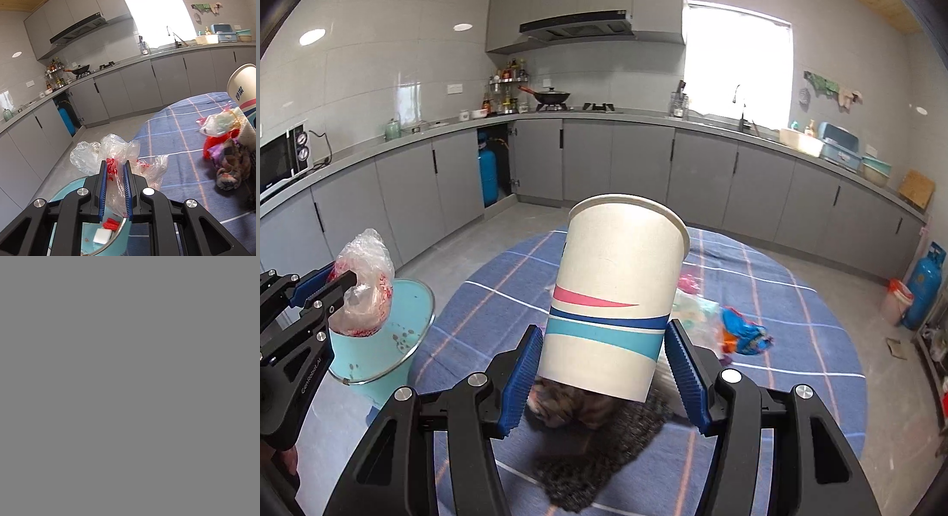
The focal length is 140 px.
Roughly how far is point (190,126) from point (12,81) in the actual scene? About 226 cm
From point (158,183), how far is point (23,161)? About 136 cm
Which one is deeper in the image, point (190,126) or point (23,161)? Point (23,161)
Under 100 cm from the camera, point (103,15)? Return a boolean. False
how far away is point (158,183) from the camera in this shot About 12 cm
